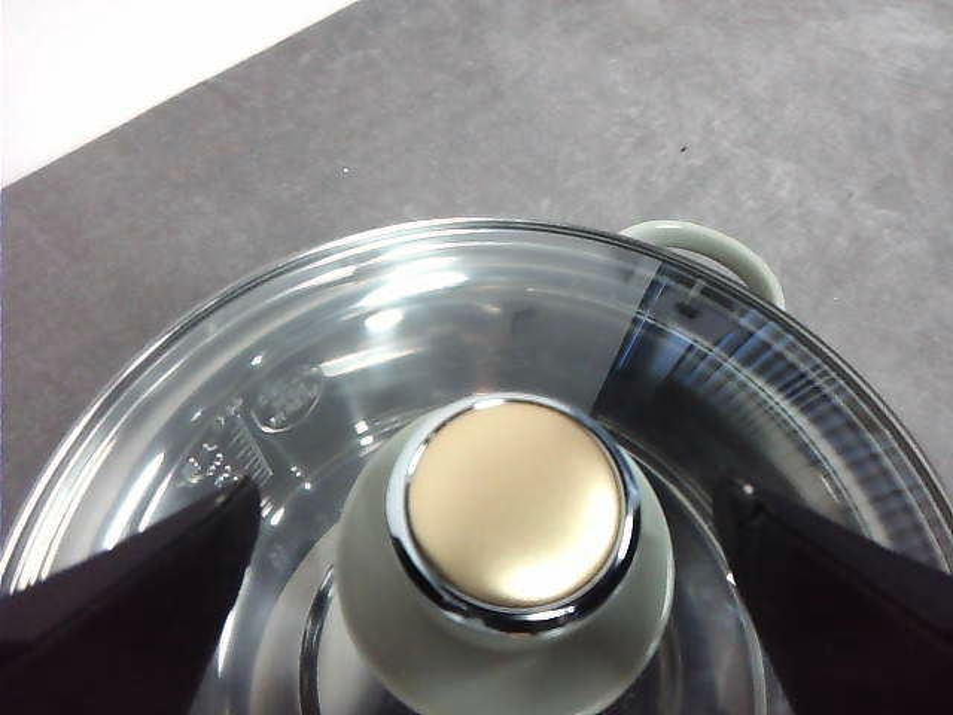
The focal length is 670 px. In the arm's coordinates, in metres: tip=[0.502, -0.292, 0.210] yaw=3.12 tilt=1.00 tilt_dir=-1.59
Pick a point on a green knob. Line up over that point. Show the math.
Green knob: at (507, 556)
Where the gripper would land: (487, 495)
Offset right in the image ~ 0.003 m
Offset up in the image ~ -0.014 m
Image right, in the arm's axes = (cos(yaw), sin(yaw)) = (cos(3.12), sin(3.12)) = (-1.000, 0.022)
Image up, in the arm's axes = (-sin(yaw), cos(yaw)) = (-0.022, -1.000)
Move = offset right * image right + offset up * image up = 0.003 * (-1.000, 0.022) + (-0.014) * (-0.022, -1.000) = (-0.003, 0.014) m
Goal = tip + move = (0.502, -0.292) + (-0.003, 0.014) = (0.499, -0.278) m
Distance to move = sqrt((-0.003)**2 + 0.014**2) = 0.014 m
Lined up before moving (within 0.02 m)? 0.014 < 0.02, so yes
